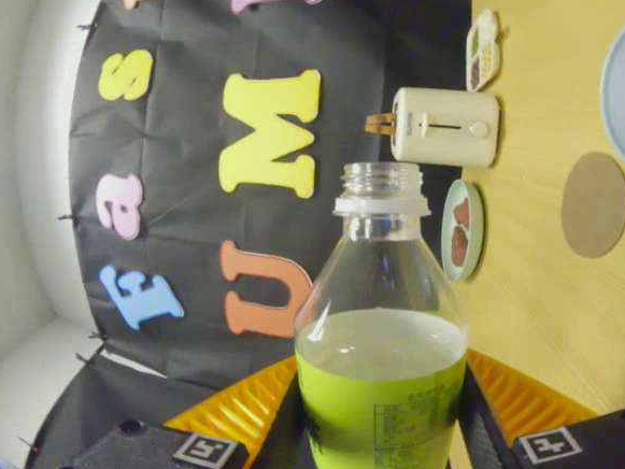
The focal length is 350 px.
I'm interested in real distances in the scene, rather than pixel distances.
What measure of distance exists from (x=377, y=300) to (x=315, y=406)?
51mm

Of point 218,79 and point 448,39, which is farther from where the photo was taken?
point 218,79

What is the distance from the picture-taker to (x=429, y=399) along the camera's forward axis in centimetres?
9.7

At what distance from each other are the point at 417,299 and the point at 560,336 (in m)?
0.25

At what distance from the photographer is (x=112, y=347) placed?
3.797ft

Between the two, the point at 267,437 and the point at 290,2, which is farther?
the point at 290,2

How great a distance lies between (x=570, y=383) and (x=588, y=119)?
0.900 feet

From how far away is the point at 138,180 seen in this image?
0.93m

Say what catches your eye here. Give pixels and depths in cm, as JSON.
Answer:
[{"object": "round brown coaster", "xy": [595, 204], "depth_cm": 21.8}, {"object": "cream toaster", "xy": [445, 126], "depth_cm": 45.8}, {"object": "bottle", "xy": [381, 356], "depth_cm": 9.9}]

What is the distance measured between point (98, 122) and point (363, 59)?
86.2cm

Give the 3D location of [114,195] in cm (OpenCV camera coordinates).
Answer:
(-63.9, -12.5, 96.2)

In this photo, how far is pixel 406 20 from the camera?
0.66 m

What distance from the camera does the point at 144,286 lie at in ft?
3.34

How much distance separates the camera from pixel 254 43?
2.477ft

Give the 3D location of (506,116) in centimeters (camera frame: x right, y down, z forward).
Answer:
(28.3, -20.3, 43.1)

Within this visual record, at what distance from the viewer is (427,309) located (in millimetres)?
104

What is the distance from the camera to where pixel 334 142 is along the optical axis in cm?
77.5

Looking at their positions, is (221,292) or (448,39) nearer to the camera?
(448,39)
